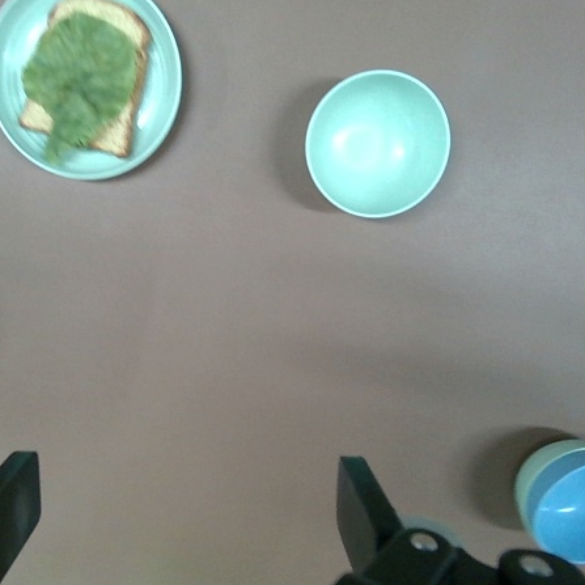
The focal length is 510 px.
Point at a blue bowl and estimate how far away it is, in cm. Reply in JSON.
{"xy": [579, 501], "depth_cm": 56.6}
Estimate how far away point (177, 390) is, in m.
0.591
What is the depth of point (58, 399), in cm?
60.0
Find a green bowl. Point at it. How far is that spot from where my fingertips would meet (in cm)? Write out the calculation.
Where the fingertips would meet: at (189, 483), depth ≈ 16.4 cm
Green bowl: at (378, 130), depth ≈ 51.3 cm
Forward = object depth − fingertip depth = 51.3 − 16.4 = 34.9 cm
Right of the fingertips ≈ 17.0 cm
Down from the fingertips ≈ -22.7 cm
Distance = √(forward² + right² + down²) = √(34.9² + 17.0² + (-22.7)²) = 45.0 cm
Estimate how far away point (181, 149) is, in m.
0.538
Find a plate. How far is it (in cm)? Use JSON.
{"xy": [17, 28], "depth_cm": 50.5}
